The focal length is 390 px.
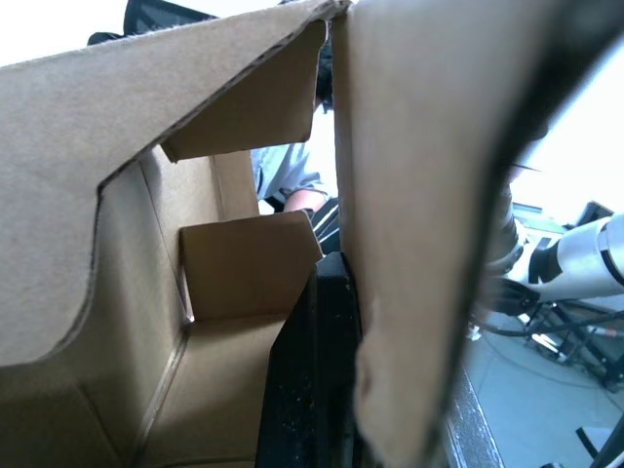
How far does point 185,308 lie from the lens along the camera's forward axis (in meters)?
0.155

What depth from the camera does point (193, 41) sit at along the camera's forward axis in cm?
5.1

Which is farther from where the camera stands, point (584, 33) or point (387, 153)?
point (584, 33)

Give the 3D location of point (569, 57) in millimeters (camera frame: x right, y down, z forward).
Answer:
(51, -34, 74)

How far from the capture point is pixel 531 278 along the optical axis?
0.358 meters

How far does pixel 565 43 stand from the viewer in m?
0.073

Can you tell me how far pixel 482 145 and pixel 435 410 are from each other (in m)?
0.033

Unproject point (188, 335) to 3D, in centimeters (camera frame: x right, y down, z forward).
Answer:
(-4.8, 4.1, 15.0)

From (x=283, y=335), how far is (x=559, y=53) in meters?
0.071

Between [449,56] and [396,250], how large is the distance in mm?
26

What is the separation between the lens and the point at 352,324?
0.066 metres

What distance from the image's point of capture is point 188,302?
16.0 cm

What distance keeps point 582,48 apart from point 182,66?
8.4 centimetres

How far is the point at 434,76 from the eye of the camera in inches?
1.88

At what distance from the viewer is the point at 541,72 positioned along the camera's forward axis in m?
0.062

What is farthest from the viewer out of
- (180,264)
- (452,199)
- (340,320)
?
(180,264)

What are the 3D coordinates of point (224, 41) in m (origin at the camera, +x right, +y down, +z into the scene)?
(-0.012, -0.025, 0.051)

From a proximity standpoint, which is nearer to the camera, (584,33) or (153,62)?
(153,62)

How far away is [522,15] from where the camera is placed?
64mm

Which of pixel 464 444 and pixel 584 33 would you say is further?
pixel 584 33

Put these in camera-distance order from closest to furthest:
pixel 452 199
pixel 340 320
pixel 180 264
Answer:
1. pixel 452 199
2. pixel 340 320
3. pixel 180 264

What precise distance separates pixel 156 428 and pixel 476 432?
0.294 ft

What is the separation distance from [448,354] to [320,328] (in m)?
0.024
